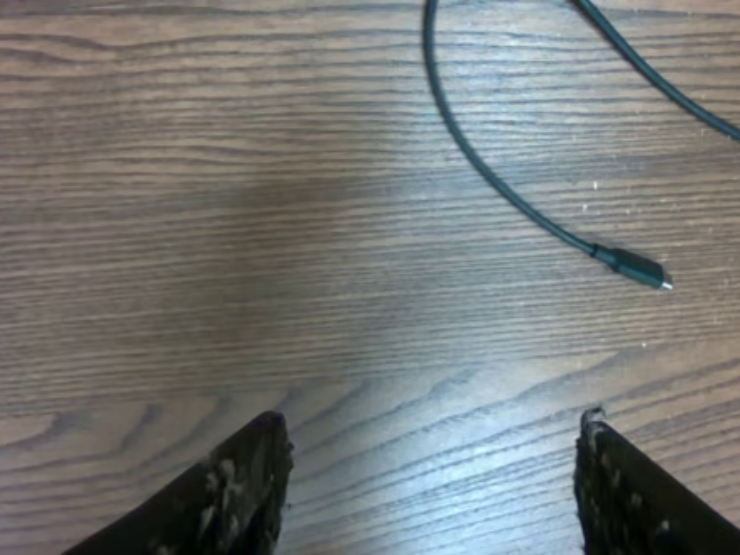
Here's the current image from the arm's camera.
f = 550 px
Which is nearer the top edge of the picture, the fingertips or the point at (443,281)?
the point at (443,281)

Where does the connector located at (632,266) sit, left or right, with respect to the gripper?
right

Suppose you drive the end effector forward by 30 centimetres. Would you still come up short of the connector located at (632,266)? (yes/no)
no

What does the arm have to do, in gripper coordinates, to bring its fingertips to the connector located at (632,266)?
8.7 centimetres to the right; 4.3 centimetres down; 14.9 centimetres forward

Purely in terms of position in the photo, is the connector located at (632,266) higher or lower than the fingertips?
higher

